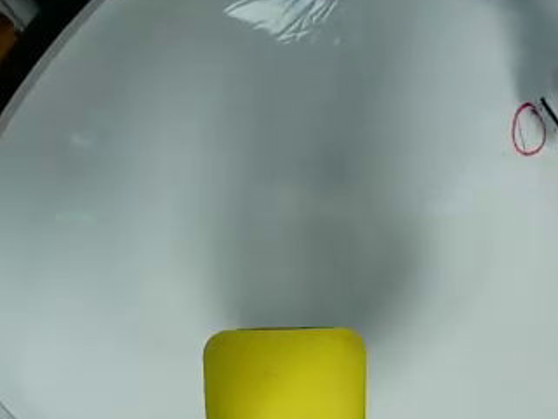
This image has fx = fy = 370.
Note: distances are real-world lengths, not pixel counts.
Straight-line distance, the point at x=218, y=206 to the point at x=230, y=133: 4.1 centimetres.
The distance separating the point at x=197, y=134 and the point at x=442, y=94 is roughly 14.1 centimetres.
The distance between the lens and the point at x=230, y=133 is 19.6 centimetres.
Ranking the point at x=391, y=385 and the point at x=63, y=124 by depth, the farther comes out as the point at x=63, y=124.
